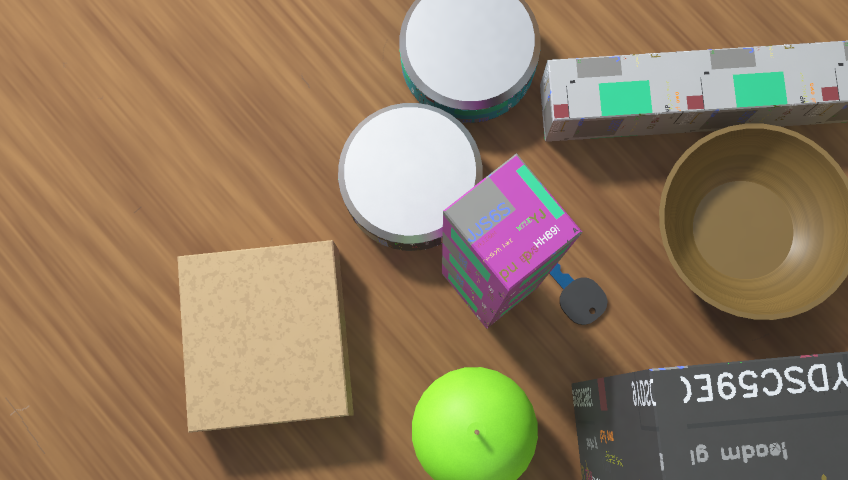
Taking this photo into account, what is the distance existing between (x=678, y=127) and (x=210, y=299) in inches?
11.70

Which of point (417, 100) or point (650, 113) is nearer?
point (650, 113)

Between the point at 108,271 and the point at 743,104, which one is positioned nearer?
the point at 743,104

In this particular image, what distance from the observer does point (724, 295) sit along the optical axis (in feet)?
1.852

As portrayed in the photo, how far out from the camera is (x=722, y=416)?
35.6cm

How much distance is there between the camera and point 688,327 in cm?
57.8

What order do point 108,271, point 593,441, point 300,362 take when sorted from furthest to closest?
1. point 108,271
2. point 300,362
3. point 593,441

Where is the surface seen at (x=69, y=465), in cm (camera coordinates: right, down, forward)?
(-21.0, 13.4, 57.0)

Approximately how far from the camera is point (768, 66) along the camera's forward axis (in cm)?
55.8

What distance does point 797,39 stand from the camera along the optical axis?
0.608 m

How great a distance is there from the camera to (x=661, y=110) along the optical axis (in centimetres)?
55.5

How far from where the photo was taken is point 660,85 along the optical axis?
0.557 meters

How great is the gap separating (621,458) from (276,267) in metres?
0.227

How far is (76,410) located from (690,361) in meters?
0.368

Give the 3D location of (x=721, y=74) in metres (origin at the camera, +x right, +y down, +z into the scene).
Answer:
(0.172, -0.096, 0.558)

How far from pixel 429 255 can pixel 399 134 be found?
0.077 meters

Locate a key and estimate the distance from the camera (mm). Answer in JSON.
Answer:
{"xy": [579, 297], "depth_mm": 579}

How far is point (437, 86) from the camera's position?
0.570m

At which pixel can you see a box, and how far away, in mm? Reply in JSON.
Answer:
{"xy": [503, 240], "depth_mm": 395}
